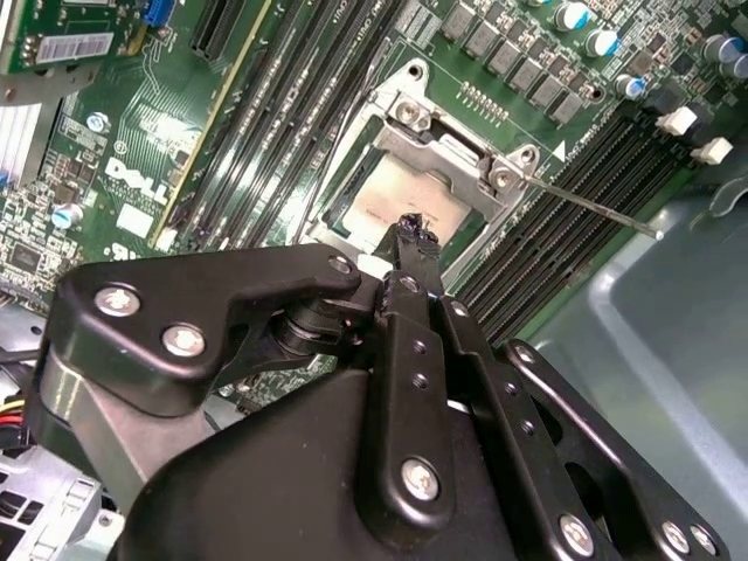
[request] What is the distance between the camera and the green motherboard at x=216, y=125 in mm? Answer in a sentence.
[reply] From the viewpoint of this photo, the green motherboard at x=216, y=125 is 157 millimetres away.
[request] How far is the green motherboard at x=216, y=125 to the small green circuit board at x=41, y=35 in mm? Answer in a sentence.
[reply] The straight-line distance between the green motherboard at x=216, y=125 and the small green circuit board at x=41, y=35 is 54 millimetres.
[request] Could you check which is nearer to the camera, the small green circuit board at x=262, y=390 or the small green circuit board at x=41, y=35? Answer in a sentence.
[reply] Depth-wise, of the small green circuit board at x=262, y=390 and the small green circuit board at x=41, y=35, the nearer is the small green circuit board at x=41, y=35.
